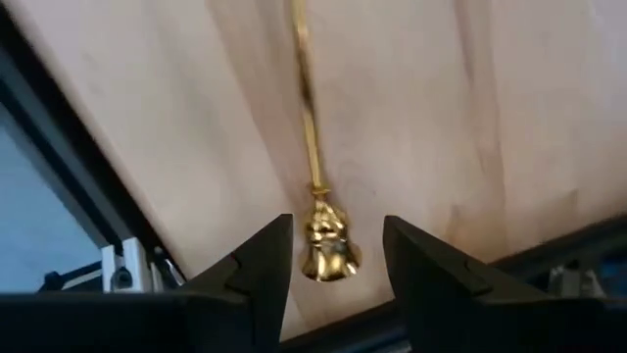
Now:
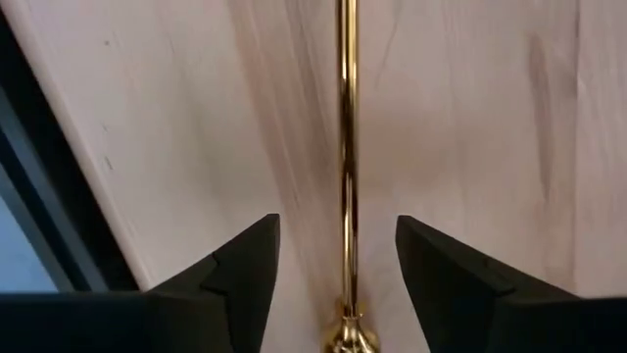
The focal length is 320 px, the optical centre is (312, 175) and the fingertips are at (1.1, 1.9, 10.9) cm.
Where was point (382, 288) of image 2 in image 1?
[346, 178]
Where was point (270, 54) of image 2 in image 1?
out of view
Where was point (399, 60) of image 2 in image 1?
out of view
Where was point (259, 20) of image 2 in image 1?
out of view
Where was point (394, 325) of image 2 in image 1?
[359, 209]
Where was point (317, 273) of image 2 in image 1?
[290, 176]
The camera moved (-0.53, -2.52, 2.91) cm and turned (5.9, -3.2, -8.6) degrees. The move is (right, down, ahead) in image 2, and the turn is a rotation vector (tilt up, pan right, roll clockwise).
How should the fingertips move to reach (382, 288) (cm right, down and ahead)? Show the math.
In image 1: (346, 178)
Lens distortion: small
Without the rotation = (346, 178) rotated by (-5.9, 3.2, 8.6) degrees = (361, 218)
Disparity in y = 218 - 288 = -70 px
Pixels from centre = 218 - 175 = 43 px
Depth = (focal length * move down - pixels from centre * move ahead) / disparity = (320 * (-2.52) - 43 * 2.91) / (-70) = (-806.4 - 125.13) / (-70) = -931.53 / (-70) = 13.3 cm
Right of the camera = (x - centre x) * depth / focal length = (382 - 312) * 13.3 / 320 = 2.9 cm
Down from the camera = (y - centre y) * depth / focal length = (288 - 175) * 13.3 / 320 = 4.7 cm
Offset = (right, down, depth) - fingertips = (2.9, 4.7, 13.3) - (1.1, 1.9, 10.9) = (1.8, 2.8, 2.4) cm
Is that point where the fingertips would close? no
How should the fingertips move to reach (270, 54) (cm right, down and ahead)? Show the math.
In image 1: out of view, so can't triangulate
Depth ≈ 10.8 cm
Right of the camera = (x - centre x) * depth / focal length = (270 - 312) * 10.8 / 320 = -1.4 cm
Down from the camera = (y - centre y) * depth / focal length = (54 - 175) * 10.8 / 320 = -4.1 cm
Offset = (right, down, depth) - fingertips = (-1.4, -4.1, 10.8) - (1.1, 1.9, 10.9) = (-2.5, -6.0, -0.1) cm
Is that point where the fingertips would close? no
